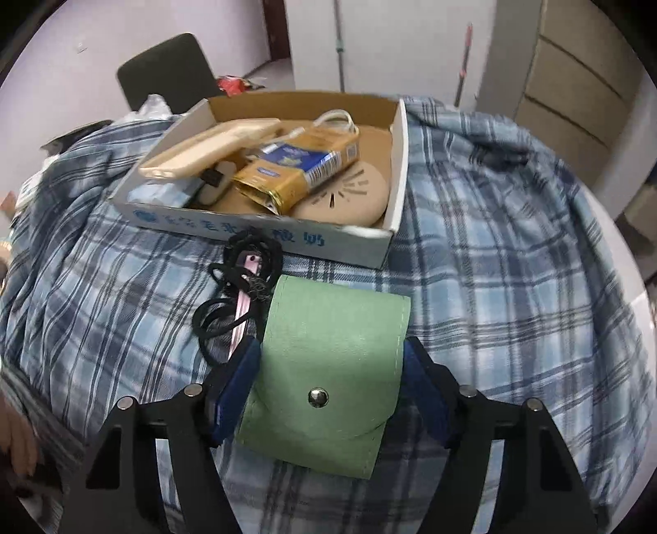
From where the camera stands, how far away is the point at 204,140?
216 mm

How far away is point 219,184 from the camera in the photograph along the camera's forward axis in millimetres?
189

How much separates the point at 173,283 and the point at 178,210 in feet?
0.17

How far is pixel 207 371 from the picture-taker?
12.6cm

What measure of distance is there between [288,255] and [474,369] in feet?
0.45

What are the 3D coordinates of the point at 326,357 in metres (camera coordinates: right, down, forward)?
(-0.001, 0.039, 0.113)

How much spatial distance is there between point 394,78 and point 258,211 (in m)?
1.23

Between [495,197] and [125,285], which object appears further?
[495,197]

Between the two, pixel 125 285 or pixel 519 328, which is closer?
pixel 519 328

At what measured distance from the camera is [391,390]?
10.6 centimetres

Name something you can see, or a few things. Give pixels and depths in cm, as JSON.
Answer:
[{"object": "box", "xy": [342, 242], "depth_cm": 13.9}, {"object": "pouch", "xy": [329, 370], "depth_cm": 11.1}]

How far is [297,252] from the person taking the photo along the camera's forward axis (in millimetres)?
162

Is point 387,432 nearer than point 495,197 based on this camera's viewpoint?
Yes

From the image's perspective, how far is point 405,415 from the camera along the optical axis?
115mm

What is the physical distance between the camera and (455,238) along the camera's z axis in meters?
0.17

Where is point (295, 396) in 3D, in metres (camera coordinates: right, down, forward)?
(-0.015, 0.058, 0.109)

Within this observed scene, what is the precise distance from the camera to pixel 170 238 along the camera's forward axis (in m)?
0.18

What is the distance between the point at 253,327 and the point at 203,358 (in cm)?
3.6
